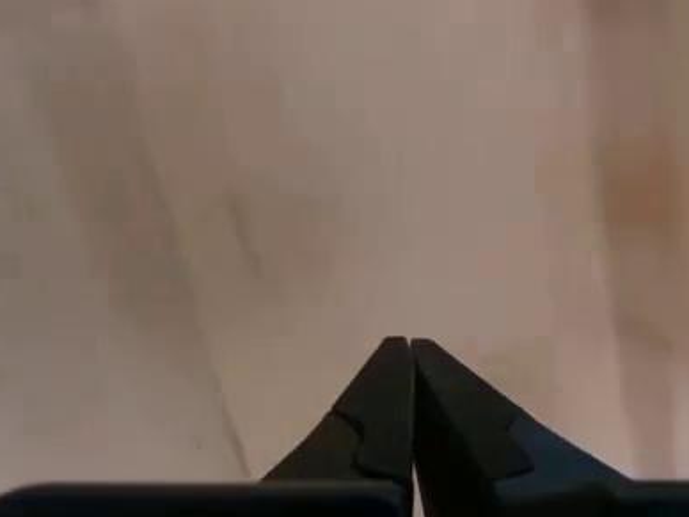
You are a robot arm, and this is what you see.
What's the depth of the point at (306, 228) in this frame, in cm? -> Depth: 13 cm.
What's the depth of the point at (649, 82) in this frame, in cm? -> Depth: 16 cm.
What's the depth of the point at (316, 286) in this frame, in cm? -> Depth: 14 cm.
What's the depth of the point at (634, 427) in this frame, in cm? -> Depth: 20 cm.
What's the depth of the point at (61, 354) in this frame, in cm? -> Depth: 12 cm.
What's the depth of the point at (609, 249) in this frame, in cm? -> Depth: 17 cm.
